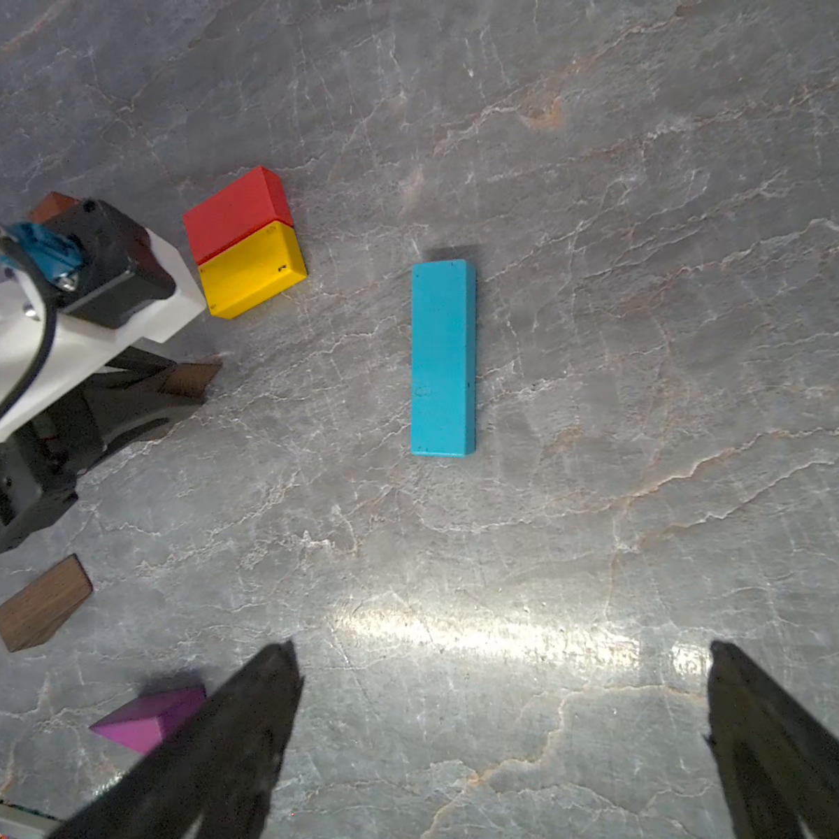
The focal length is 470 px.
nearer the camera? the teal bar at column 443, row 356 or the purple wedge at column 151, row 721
the teal bar
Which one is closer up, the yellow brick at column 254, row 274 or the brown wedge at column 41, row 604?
the yellow brick
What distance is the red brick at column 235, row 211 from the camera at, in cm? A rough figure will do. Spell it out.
twenty-six centimetres
